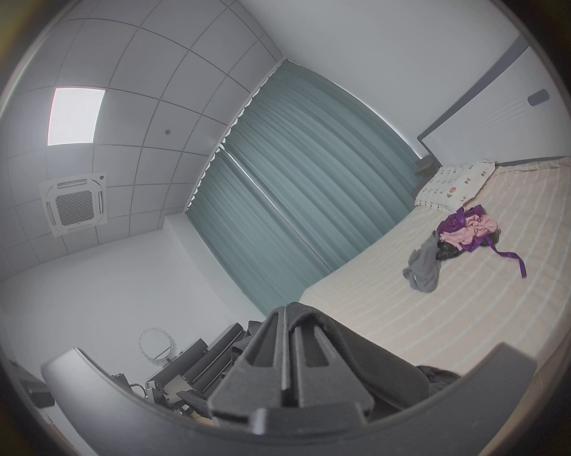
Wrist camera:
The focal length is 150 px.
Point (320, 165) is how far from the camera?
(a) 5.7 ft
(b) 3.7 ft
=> a
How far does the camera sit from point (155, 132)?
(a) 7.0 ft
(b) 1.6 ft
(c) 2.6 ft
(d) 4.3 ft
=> d
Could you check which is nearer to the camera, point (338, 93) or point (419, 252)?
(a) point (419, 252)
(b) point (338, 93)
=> a
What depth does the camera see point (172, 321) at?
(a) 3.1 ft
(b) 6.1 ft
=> b
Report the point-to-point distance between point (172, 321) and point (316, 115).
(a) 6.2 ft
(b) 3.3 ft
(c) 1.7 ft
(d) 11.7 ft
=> d
